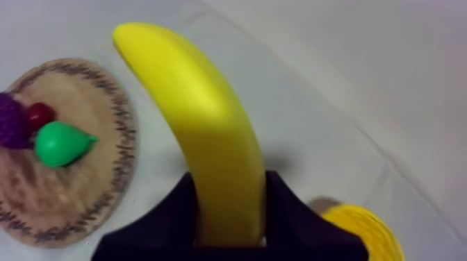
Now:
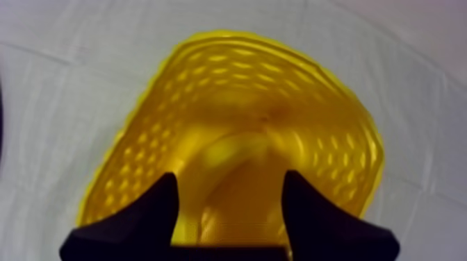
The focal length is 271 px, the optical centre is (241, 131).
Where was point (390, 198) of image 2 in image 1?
out of view
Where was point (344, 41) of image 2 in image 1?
[400, 198]
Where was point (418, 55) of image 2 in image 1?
[441, 213]
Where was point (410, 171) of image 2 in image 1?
out of view
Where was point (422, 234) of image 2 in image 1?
out of view
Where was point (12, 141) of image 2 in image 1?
[136, 193]
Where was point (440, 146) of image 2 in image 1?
out of view
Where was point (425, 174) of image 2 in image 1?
out of view
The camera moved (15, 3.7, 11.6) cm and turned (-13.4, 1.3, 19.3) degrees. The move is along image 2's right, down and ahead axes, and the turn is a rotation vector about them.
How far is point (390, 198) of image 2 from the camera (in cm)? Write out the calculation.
Same point in image 1: out of view, so can't triangulate
Depth ≈ 29.1 cm
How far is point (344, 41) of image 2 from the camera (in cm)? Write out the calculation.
Same point in image 1: (400, 198)
Lens distortion: too large to triangulate
Depth ≈ 30.1 cm
